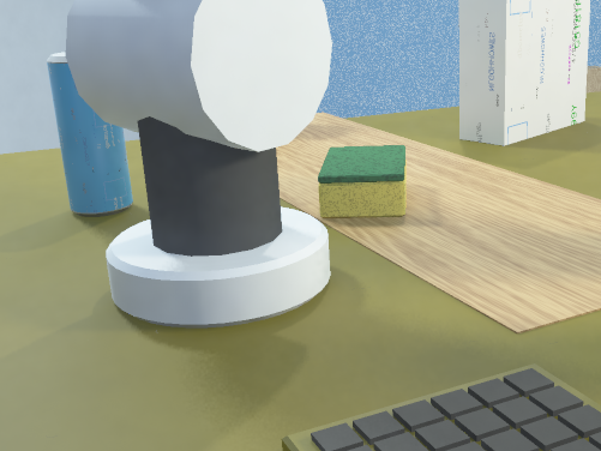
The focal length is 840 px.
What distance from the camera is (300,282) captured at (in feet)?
1.642

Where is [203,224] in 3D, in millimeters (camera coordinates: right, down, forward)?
(-57, 0, 497)

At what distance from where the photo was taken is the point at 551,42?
900 millimetres

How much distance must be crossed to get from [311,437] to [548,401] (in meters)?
0.102

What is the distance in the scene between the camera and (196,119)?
0.456 meters

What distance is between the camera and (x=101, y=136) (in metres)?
0.700

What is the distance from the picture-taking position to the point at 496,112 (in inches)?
34.54

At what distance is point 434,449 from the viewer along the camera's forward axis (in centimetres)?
32.4

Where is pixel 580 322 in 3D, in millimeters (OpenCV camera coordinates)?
(156, 54, 462)

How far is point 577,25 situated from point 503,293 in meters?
0.530

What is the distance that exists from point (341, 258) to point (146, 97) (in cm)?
18.6

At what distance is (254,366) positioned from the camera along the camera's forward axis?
438 millimetres

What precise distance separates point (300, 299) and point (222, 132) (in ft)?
0.374

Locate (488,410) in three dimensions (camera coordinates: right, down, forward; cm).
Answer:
(7.9, 7.8, 34.8)

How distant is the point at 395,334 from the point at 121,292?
16.6 cm

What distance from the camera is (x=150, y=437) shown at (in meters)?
0.379

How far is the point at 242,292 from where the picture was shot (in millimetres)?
481
